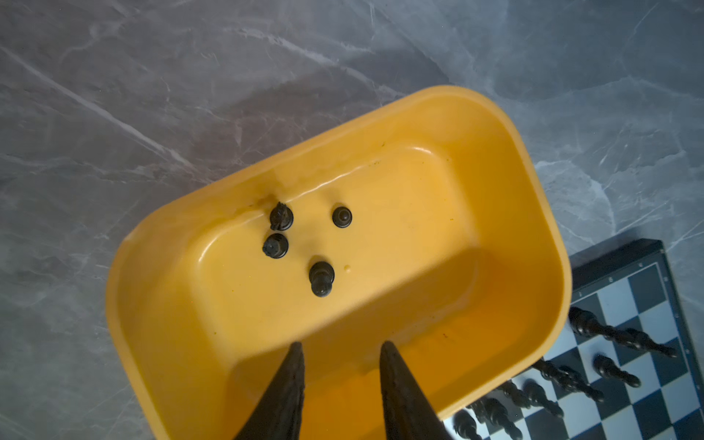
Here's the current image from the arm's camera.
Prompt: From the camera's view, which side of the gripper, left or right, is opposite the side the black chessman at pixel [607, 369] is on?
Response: Left.

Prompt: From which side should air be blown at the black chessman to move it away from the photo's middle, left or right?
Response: Left.

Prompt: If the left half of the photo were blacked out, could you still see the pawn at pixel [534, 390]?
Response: Yes.

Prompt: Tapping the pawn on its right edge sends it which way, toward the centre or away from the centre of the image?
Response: Toward the centre.

